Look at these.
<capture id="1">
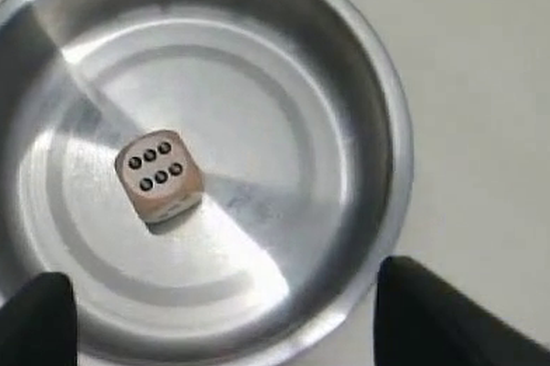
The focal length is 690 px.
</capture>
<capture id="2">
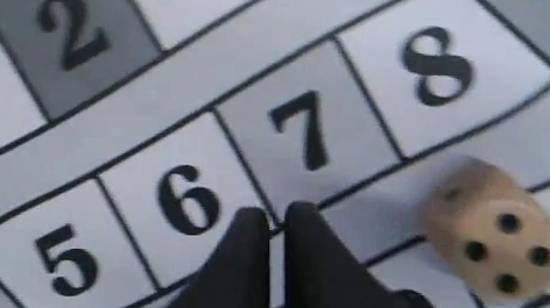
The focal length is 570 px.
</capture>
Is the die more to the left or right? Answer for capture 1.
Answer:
left
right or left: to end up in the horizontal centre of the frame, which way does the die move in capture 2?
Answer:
left
